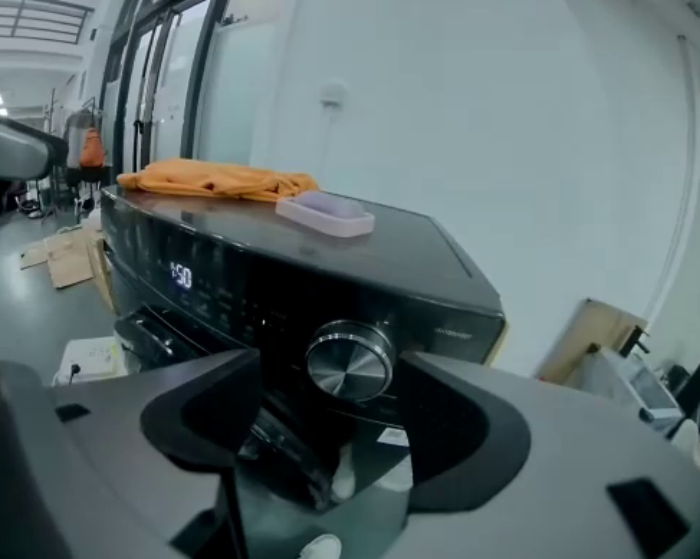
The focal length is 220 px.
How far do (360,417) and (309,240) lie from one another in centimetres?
17.8

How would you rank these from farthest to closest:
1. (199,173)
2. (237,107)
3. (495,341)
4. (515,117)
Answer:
(237,107)
(515,117)
(199,173)
(495,341)

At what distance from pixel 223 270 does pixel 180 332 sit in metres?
0.13

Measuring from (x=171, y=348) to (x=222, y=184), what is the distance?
0.795ft

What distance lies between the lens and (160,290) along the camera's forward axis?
0.20 m

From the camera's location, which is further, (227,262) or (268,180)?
(268,180)

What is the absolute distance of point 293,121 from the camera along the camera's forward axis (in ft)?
2.56

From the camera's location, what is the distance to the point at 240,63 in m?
0.94

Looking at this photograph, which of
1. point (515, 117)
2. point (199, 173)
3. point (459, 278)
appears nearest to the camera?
point (459, 278)

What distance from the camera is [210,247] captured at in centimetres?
16.3

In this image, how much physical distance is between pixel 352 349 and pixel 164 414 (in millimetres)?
120

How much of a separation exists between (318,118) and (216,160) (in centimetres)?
105.8

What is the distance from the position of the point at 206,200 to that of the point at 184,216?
0.10 m

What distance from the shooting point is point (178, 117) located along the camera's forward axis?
3.850 feet

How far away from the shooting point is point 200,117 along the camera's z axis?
3.831ft

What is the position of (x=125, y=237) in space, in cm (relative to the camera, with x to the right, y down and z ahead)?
(-29.7, -4.4, 19.9)

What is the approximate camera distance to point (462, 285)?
0.18m

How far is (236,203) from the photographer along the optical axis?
281 mm

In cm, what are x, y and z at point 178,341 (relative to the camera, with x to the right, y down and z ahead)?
(-20.3, 8.2, 21.8)

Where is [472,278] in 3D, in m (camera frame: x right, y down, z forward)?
(0.119, 0.001, 0.201)

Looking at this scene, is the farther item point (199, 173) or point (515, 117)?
point (515, 117)

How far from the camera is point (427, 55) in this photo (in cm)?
55.0

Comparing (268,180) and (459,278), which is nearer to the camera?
(459,278)
